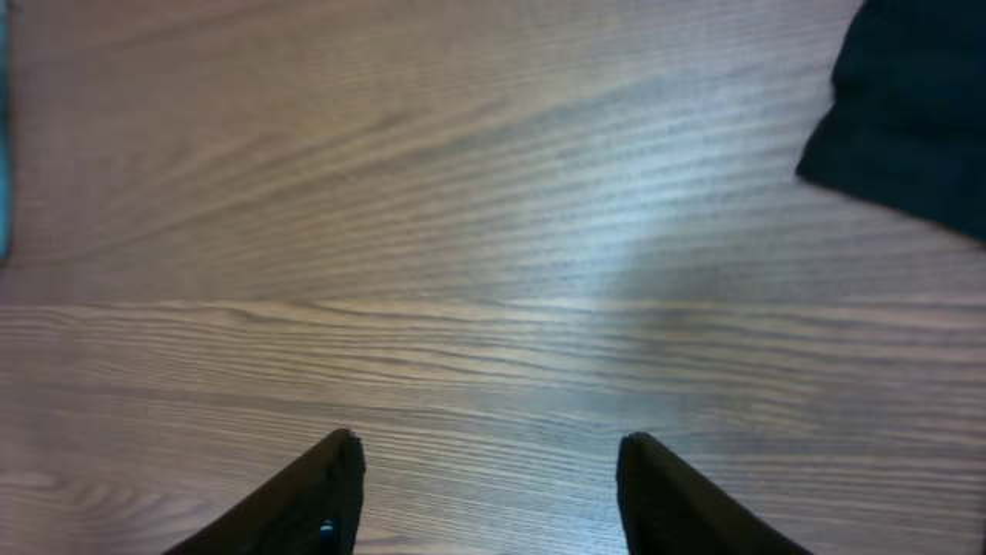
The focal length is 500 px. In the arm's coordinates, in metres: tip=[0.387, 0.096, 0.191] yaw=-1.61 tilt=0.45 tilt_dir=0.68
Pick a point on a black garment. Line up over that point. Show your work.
Black garment: pixel (895, 151)
Going straight down, the gripper lands at: (598, 304)
Offset right in the image ≈ 0.135 m
Offset up in the image ≈ 0.079 m
Image right, in the arm's axes = (cos(yaw), sin(yaw)) = (cos(-1.61), sin(-1.61)) = (-0.039, -0.999)
Image up, in the arm's axes = (-sin(yaw), cos(yaw)) = (0.999, -0.039)
Move = offset right * image right + offset up * image up = 0.135 * (-0.039, -0.999) + 0.079 * (0.999, -0.039) = (0.074, -0.138) m
Goal = tip + move = (0.387, 0.096) + (0.074, -0.138) = (0.461, -0.042) m
Distance to move = sqrt(0.074^2 + (-0.138)^2) = 0.157 m
Lined up already (within 0.02 m)? 0.157 >= 0.02, so no
